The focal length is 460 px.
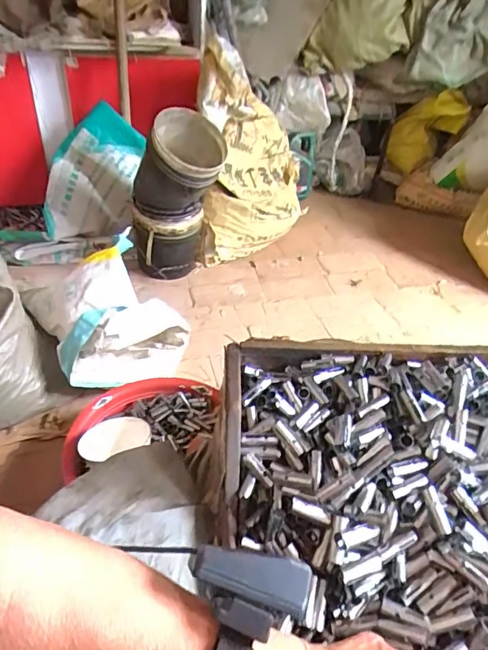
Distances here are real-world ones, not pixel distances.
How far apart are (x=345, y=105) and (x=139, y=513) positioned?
2.161 meters

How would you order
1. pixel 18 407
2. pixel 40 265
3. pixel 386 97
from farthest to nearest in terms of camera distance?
pixel 386 97 > pixel 40 265 > pixel 18 407

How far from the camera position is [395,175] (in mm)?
2475

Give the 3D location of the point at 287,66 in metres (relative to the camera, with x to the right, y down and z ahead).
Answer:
(0.193, -1.157, 2.072)

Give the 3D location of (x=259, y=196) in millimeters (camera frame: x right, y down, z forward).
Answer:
(60, -485, 1744)

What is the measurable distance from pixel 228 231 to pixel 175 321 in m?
0.636

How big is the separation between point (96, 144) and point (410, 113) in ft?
5.026

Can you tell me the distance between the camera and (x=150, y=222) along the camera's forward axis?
137.6cm

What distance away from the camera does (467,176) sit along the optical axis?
2043 mm

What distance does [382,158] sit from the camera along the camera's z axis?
240.5 cm

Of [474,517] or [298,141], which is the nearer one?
[474,517]

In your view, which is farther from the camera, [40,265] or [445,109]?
[445,109]

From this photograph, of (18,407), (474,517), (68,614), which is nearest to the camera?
(68,614)

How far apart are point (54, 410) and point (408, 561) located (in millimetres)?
879

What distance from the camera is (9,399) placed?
0.934m

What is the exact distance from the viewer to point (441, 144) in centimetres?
237.3

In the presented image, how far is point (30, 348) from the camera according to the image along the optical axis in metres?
1.005

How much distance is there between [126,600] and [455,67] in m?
2.298

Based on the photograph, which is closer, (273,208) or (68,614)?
(68,614)

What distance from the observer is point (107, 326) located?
98.8cm

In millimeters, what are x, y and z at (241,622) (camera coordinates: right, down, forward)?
(-1, 167, 260)

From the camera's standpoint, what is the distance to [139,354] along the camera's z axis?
119.5cm

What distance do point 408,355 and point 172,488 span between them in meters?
0.297
